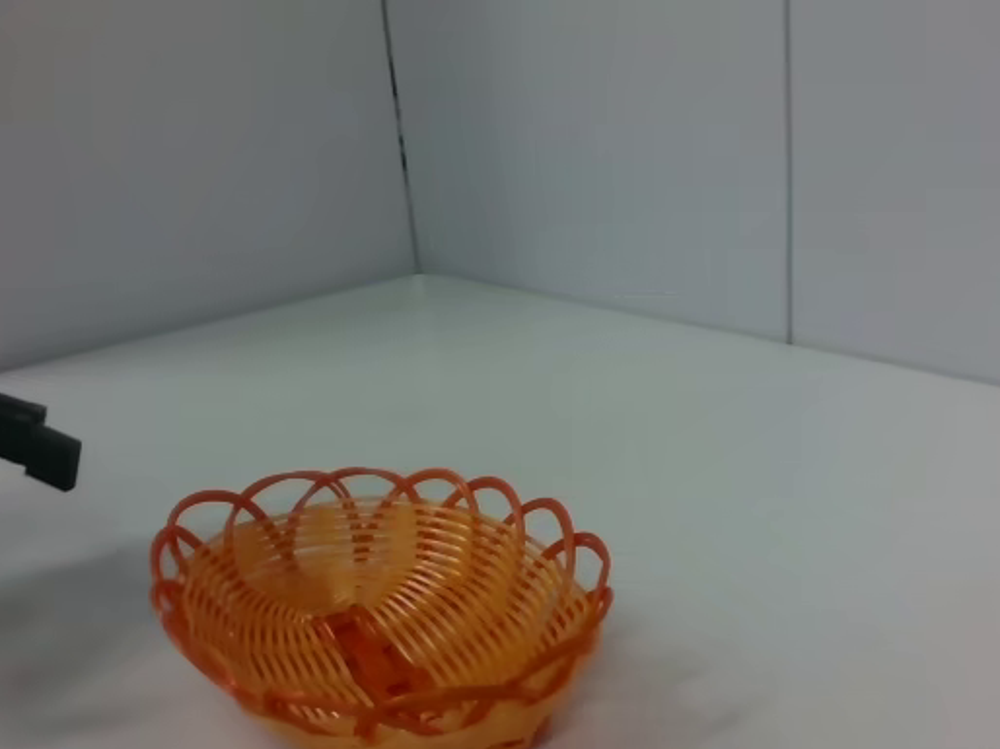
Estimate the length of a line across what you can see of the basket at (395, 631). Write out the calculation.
Real span ~ 12.5 cm
Edges: (166, 628), (598, 628)
Span in the image = 598 - 166 = 432 px
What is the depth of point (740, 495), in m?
0.47
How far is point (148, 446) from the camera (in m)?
0.62
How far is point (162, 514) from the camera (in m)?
0.53
